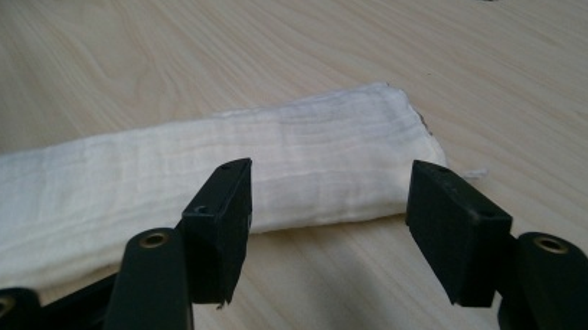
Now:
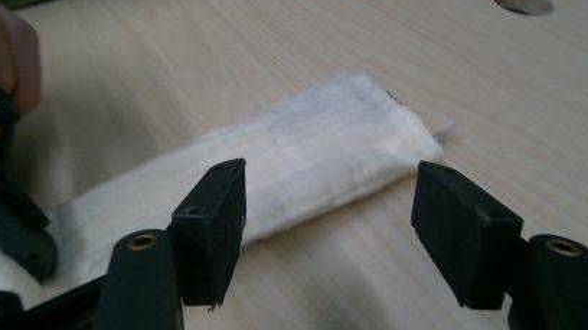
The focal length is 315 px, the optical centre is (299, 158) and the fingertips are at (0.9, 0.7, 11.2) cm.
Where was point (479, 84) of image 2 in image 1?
[435, 78]
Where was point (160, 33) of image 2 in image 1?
[90, 35]
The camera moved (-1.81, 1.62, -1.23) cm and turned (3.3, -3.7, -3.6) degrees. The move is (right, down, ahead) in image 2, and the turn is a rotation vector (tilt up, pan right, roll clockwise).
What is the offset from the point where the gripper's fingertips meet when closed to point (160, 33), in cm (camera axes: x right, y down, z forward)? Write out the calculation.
Same point in image 1: (90, 35)
Lens distortion: small
Corrected for the turn = (90, 35) rotated by (-3.3, 3.7, 3.6) degrees = (129, 48)
Shift in x = 129 - 160 = -31 px
Pixels from centre = 129 - 299 = -170 px
Depth = (focal length * move right - pixels from centre * move ahead) / shift = (315 * (-1.81) - (-170) * (-1.23)) / (-31) = (-570.15 - 209.1) / (-31) = -779.25 / (-31) = 25.1 cm
Right of the camera = (x - centre x) * depth / focal length = (160 - 299) * 25.1 / 315 = -11.1 cm
Down from the camera = (y - centre y) * depth / focal length = (33 - 158) * 25.1 / 315 = -10.0 cm
From the fingertips = (right, down, depth) - fingertips = (-11.1, -10.0, 25.1) - (0.9, 0.7, 11.2) = (-12.0, -10.7, 13.9) cm
Is that point where the fingertips would close? no
